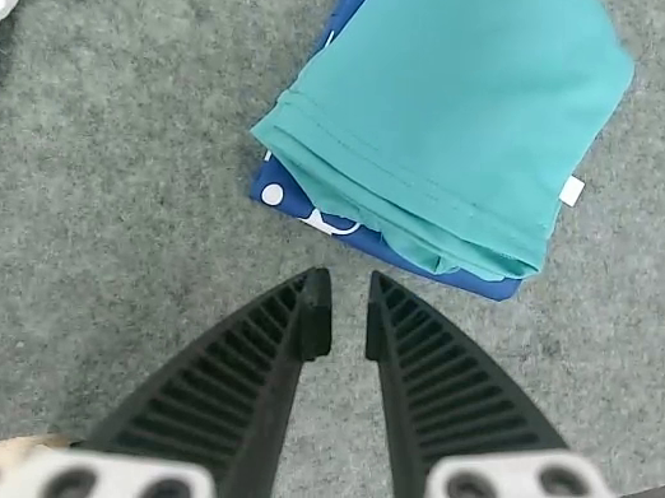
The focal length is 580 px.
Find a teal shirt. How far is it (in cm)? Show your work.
Pixel: (438, 128)
Opposite edges: (348, 24), (567, 177)
Size in pixels = √((567 − 348)² + (177 − 24)²) = 267 px
True size ≈ 13.1 cm
Distance = focal length × true size / size in pixels = 580 × 13.1 / 267 = 28.5 cm
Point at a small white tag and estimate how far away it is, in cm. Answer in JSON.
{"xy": [568, 195], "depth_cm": 30.1}
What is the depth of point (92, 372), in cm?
26.5
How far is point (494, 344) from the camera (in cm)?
33.2
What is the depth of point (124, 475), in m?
0.07
